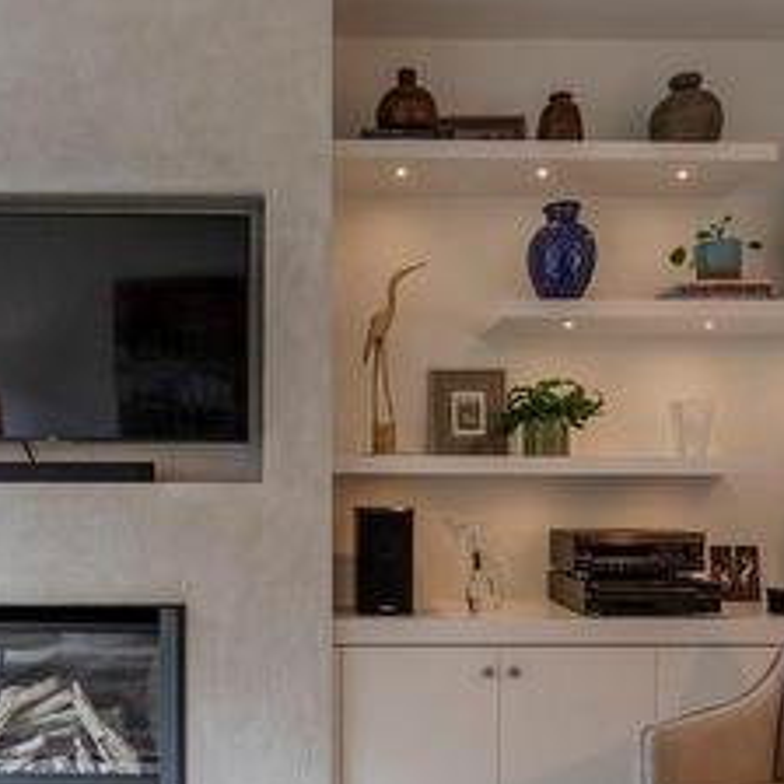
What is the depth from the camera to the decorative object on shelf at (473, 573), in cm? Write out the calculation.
Opposite edges: (470, 522), (484, 612)
True size parallel to the image plane: about 32.1 cm
Size in the image = sqrt((484 - 470)^2 + (612 - 522)^2) = 91 px
Focal length: about 1020 px
Depth = focal length * true size / size in the image = 1020 * 32.1 / 91 = 359.8 cm
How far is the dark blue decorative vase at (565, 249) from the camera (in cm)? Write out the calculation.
Opposite edges: (563, 198), (563, 300)
True size parallel to the image plane: about 34.2 cm
Size in the image = 300 - 198 = 102 px
Depth = focal length * true size / size in the image = 1020 * 34.2 / 102 = 342.0 cm
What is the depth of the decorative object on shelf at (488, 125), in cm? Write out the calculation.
Opposite edges: (438, 127), (528, 127)
True size parallel to the image plane: about 30.2 cm
Size in the image = 528 - 438 = 90 px
Depth = focal length * true size / size in the image = 1020 * 30.2 / 90 = 342.3 cm
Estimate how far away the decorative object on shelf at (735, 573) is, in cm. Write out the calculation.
Opposite edges: (735, 545), (735, 602)
True size parallel to the image plane: about 20.6 cm
Size in the image = 602 - 545 = 57 px
Depth = focal length * true size / size in the image = 1020 * 20.6 / 57 = 368.6 cm
